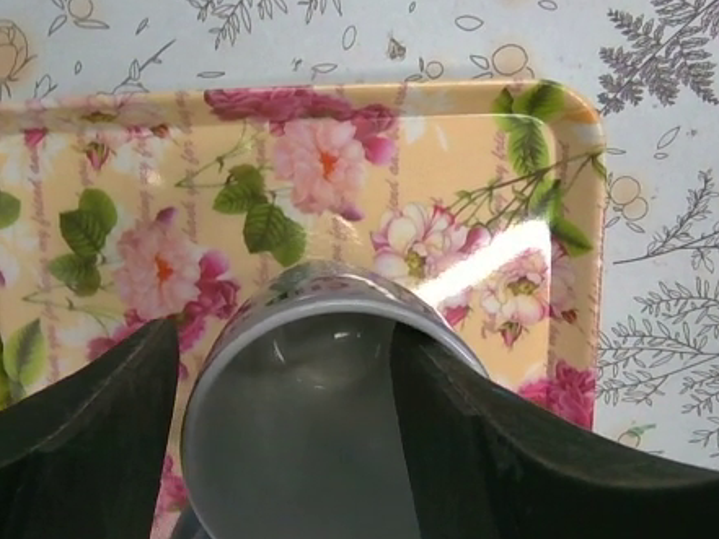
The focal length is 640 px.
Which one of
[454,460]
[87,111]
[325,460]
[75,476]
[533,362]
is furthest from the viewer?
[533,362]

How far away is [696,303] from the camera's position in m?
0.238

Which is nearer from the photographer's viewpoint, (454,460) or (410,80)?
(454,460)

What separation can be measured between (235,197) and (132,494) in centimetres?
12.0

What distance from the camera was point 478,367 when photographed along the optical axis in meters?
0.127

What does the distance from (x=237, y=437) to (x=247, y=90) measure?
10.1 centimetres

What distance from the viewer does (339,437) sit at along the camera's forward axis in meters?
0.169

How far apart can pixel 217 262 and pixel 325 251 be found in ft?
0.119

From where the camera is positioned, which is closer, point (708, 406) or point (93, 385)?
point (93, 385)

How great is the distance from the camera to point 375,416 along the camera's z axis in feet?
0.570

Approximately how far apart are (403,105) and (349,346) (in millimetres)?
78

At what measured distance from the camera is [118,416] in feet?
0.315

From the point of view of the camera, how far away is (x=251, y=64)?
20.4 cm

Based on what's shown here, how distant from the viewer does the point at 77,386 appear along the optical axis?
97mm

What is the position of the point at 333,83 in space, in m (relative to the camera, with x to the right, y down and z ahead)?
(-0.009, -0.061, 0.208)

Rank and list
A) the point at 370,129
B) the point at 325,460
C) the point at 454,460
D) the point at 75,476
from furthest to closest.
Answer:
the point at 370,129, the point at 325,460, the point at 454,460, the point at 75,476

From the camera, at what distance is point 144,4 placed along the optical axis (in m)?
0.196

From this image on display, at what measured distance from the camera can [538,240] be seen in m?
0.223

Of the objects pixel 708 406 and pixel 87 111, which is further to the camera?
pixel 708 406

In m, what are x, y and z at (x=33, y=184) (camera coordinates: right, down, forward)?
(-0.108, -0.028, 0.201)

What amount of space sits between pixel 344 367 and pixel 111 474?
0.309ft

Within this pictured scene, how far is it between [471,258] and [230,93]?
9.7cm

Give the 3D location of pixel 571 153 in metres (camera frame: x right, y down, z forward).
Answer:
(0.067, -0.037, 0.212)
